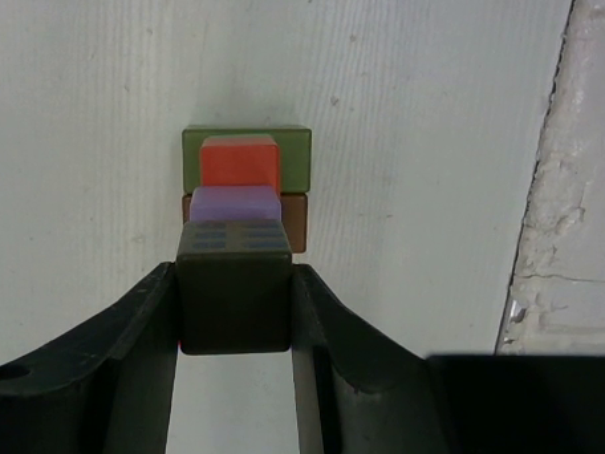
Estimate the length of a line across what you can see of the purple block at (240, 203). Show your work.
Real size ~ 3.0 cm
Endpoints: (191, 203), (280, 203)
Apparent size = 280 - 191 = 89 px
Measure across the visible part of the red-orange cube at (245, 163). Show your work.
Real size ~ 2.9 cm
Endpoints: (201, 163), (279, 163)
Apparent size = 279 - 201 = 78 px
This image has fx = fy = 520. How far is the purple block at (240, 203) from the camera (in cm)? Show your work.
Depth = focal length * real size / apparent size = 520 * 3.0 / 89 = 17.5 cm
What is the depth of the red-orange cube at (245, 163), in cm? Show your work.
Depth = focal length * real size / apparent size = 520 * 2.9 / 78 = 19.3 cm
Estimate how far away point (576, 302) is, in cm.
29.1
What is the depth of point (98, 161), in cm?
26.5
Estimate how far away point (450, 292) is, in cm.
29.2
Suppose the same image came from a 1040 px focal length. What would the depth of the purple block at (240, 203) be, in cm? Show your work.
Depth = focal length * real size / apparent size = 1040 * 3.0 / 89 = 35.1 cm
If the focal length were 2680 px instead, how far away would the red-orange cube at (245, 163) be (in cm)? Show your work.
Depth = focal length * real size / apparent size = 2680 * 2.9 / 78 = 99.6 cm
